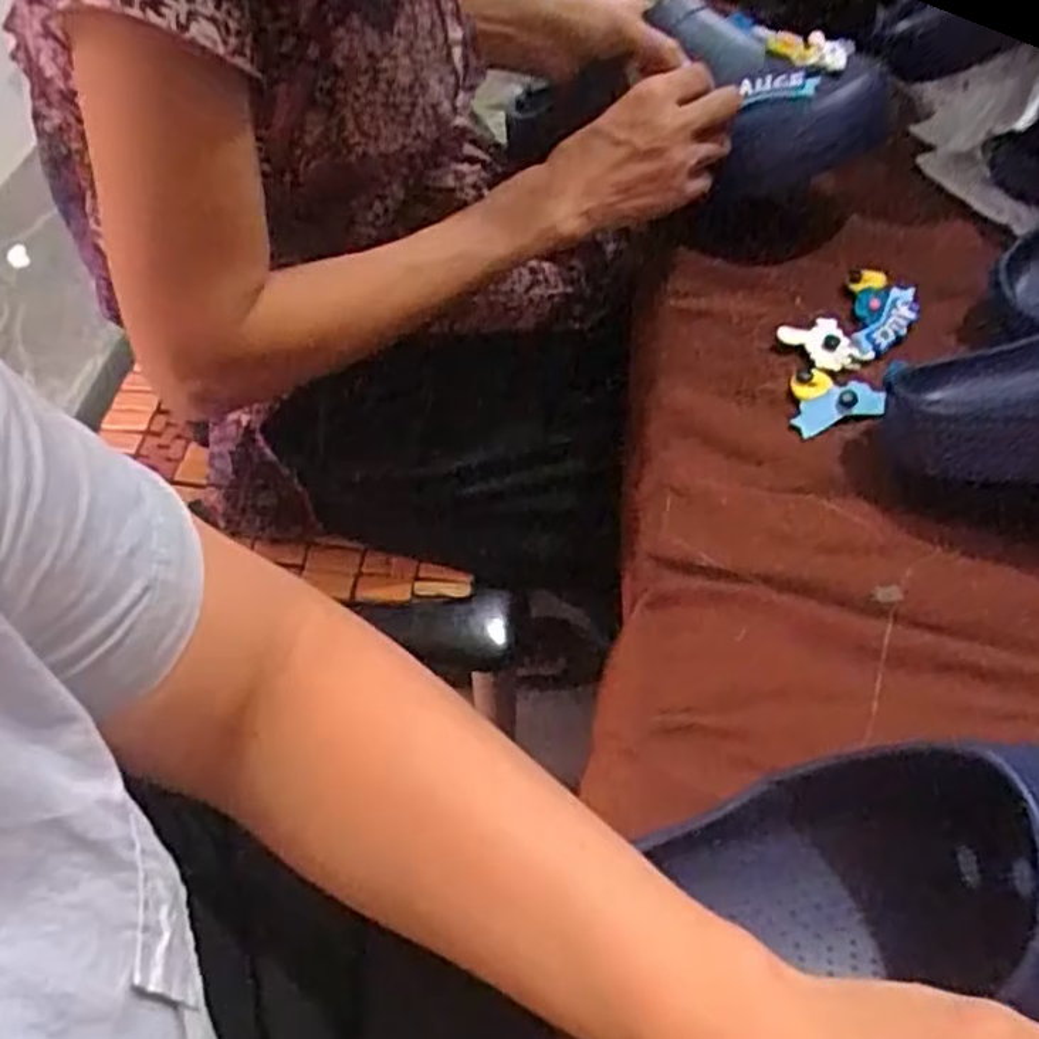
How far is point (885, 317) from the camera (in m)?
0.558
